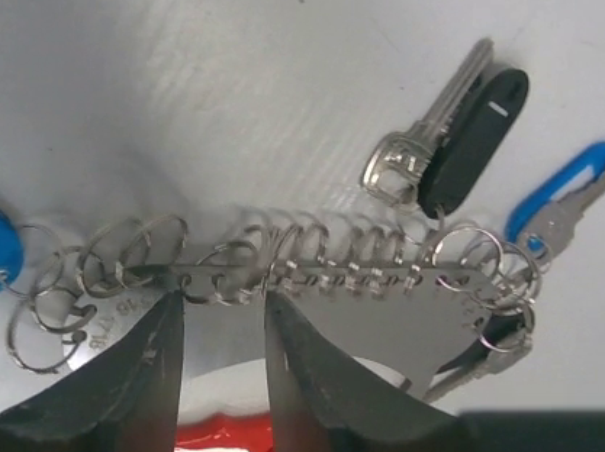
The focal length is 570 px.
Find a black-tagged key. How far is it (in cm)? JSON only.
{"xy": [482, 122], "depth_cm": 16.2}
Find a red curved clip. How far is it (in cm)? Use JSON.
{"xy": [221, 448], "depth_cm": 19.2}
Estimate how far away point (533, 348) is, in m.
0.231
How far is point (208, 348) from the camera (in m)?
0.172
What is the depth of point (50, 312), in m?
0.150
